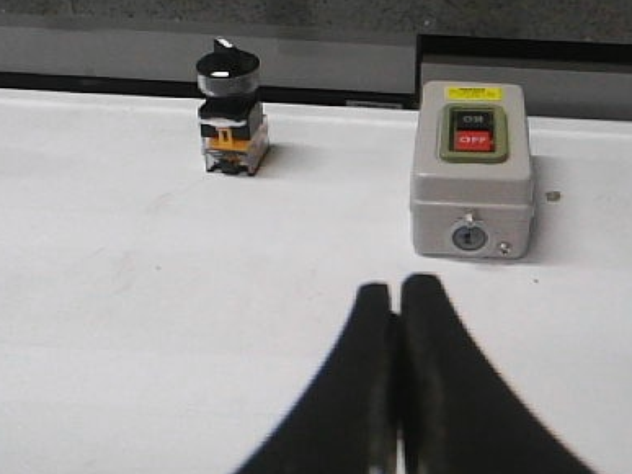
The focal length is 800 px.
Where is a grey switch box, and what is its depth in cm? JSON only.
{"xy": [471, 169], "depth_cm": 37.6}
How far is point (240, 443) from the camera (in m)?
0.303
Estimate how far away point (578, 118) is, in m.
0.527
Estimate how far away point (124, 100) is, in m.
0.541
